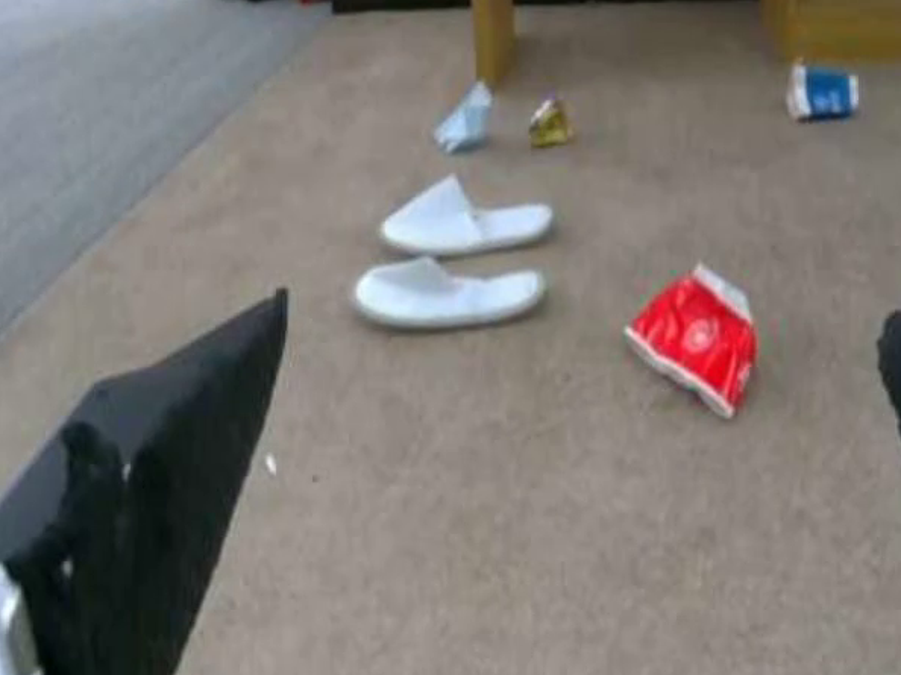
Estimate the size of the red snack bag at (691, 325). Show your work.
True span ≈ 13.0 cm
Edges: (654, 298), (751, 369)
Apparent span = √((751 - 654)² + (369 - 298)²) = 120 px
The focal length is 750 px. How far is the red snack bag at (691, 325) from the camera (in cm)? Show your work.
Distance from the camera = focal length × true span / apparent span = 750 × 13.0 / 120 = 81.2 cm
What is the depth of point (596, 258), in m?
1.051
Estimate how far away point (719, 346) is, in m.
0.816
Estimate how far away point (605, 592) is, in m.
0.642
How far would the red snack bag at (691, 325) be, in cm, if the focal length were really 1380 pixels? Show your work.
Distance from the camera = focal length × true span / apparent span = 1380 × 13.0 / 120 = 149.5 cm
